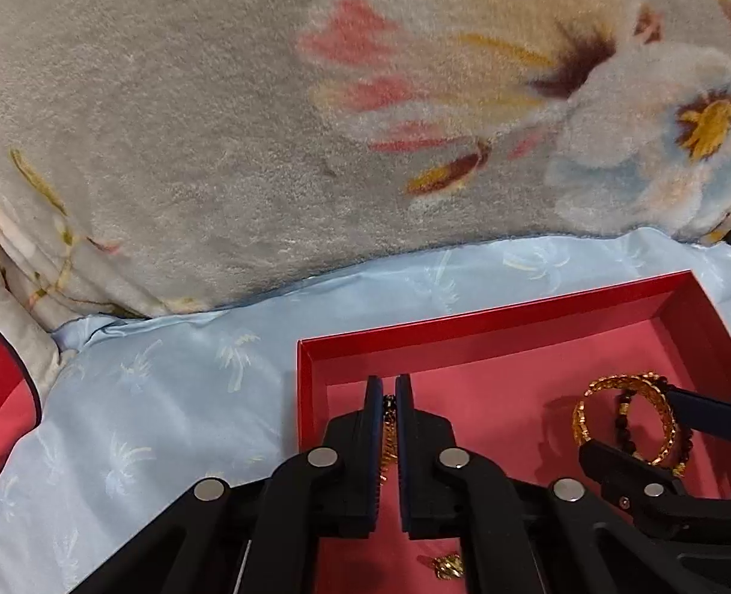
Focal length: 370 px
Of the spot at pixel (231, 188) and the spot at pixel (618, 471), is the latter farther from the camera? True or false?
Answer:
false
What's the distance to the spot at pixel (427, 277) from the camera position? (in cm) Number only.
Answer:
27
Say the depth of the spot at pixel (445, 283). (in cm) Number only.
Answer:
26
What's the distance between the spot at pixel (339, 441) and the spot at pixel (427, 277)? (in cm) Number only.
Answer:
19
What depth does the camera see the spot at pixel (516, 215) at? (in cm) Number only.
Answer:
24
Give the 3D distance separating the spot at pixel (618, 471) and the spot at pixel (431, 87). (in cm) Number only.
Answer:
19
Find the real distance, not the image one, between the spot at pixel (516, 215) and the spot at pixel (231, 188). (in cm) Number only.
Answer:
19
